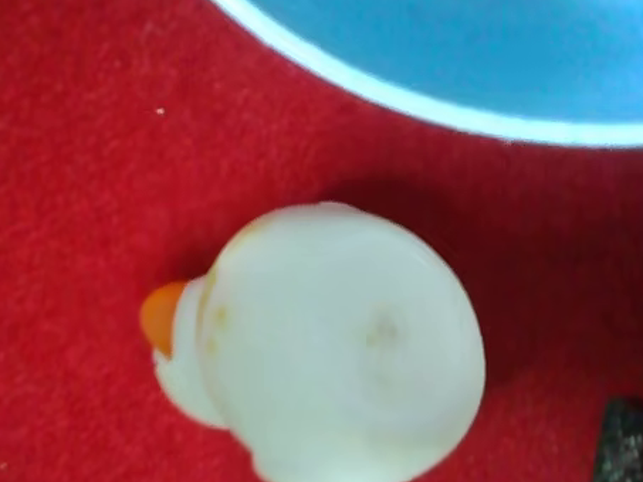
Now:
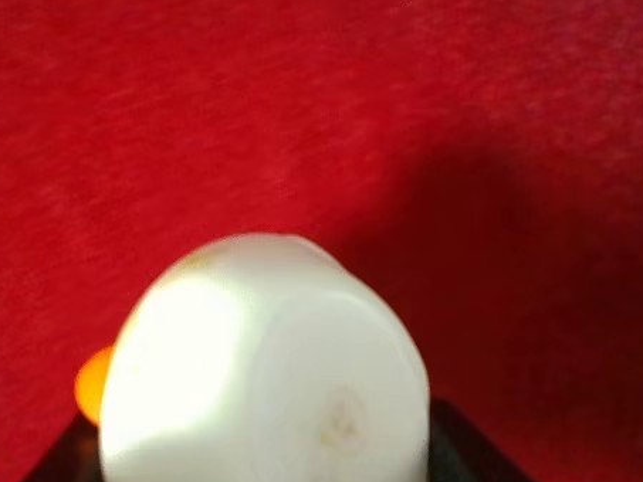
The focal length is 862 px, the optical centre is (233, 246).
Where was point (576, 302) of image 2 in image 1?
hidden
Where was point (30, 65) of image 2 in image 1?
out of view
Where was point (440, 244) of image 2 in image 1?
hidden
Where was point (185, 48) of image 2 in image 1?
[71, 184]
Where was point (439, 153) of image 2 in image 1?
hidden
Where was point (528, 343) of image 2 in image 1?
hidden
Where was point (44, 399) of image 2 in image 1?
out of view
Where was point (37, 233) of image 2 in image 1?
out of view
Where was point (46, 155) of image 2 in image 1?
out of view
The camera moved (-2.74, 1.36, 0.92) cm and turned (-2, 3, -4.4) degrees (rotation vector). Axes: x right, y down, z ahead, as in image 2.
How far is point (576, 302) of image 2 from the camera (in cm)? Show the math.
Match in image 1: hidden, so can't triangulate
Estimated depth ≈ 14.9 cm
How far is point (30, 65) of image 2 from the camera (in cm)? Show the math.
Match in image 1: out of view, so can't triangulate
Estimated depth ≈ 14.6 cm
